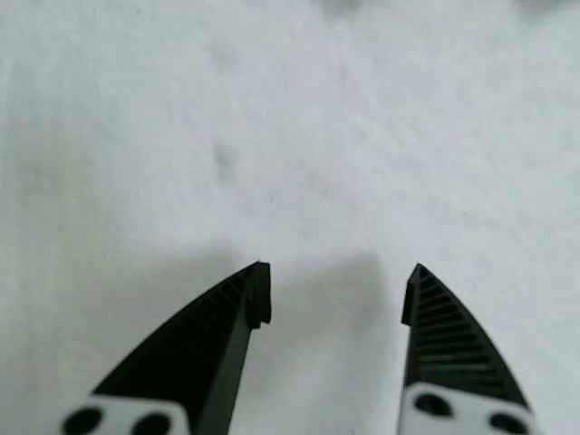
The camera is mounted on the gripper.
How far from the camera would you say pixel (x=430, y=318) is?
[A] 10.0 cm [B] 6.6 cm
[A] 10.0 cm
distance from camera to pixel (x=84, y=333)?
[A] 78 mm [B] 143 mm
[B] 143 mm
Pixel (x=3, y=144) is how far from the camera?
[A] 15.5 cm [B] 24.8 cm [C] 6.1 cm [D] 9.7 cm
[A] 15.5 cm
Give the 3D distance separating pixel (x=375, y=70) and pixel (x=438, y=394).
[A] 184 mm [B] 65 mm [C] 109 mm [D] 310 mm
[C] 109 mm
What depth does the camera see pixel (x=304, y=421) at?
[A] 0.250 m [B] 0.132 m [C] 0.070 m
[B] 0.132 m
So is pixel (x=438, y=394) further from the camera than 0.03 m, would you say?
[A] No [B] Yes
[B] Yes
